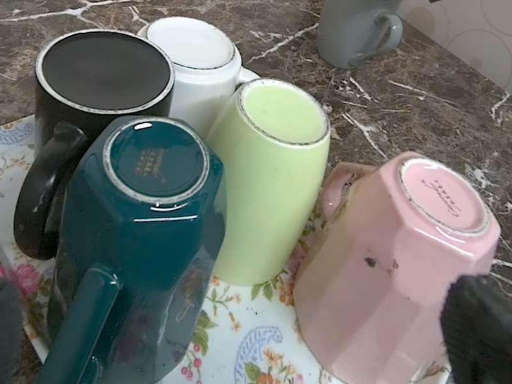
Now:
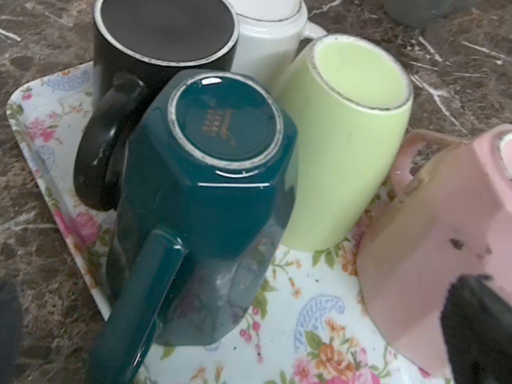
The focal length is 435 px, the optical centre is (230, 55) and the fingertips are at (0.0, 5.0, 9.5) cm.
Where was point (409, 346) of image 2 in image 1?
[342, 368]
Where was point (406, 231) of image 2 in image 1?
[330, 255]
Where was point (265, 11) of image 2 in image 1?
[200, 60]
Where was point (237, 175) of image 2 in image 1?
[168, 209]
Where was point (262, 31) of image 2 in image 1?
[198, 78]
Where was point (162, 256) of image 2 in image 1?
[98, 294]
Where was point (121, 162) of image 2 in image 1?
[60, 209]
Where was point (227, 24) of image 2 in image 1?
[163, 73]
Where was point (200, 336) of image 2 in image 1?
[141, 377]
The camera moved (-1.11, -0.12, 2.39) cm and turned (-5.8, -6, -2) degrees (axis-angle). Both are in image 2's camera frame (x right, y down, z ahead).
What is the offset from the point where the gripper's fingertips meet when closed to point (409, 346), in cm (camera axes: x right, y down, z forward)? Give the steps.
Match in image 1: (342, 368)
Lens distortion: small
Without the rotation = (342, 368) rotated by (5.8, 6, 2) degrees = (373, 318)
Parallax in x = 373 - 409 = -36 px
Pixels from centre = 373 - 230 = 143 px
Depth = (focal length * move right - pixels from centre * move ahead) / parallax = (435 * (-1.11) - 143 * 2.39) / (-36) = (-482.85 - 341.77) / (-36) = -824.62 / (-36) = 22.9 cm
Right of the camera: about 9.5 cm
Down from the camera: about 14.4 cm
From the fingertips = (right, down, depth) - fingertips = (9.5, 14.4, 22.9) - (0.0, 5.0, 9.5) = (9.5, 9.4, 13.4) cm
Would closing now pinch that exact spot? no
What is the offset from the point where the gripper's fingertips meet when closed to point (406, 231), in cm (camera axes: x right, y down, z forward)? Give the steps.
Match in image 1: (330, 255)
Lens distortion: small
Without the rotation = (330, 255) rotated by (5.8, 6, 2) degrees = (368, 213)
Parallax in x = 368 - 406 = -38 px
Pixels from centre = 368 - 230 = 138 px
Depth = (focal length * move right - pixels from centre * move ahead) / parallax = (435 * (-1.11) - 138 * 2.39) / (-38) = (-482.85 - 329.82) / (-38) = -812.67 / (-38) = 21.4 cm
Right of the camera: about 8.7 cm
Down from the camera: about 8.1 cm
From the fingertips = (right, down, depth) - fingertips = (8.7, 8.1, 21.4) - (0.0, 5.0, 9.5) = (8.7, 3.1, 11.9) cm
Would closing now pinch that exact spot? no
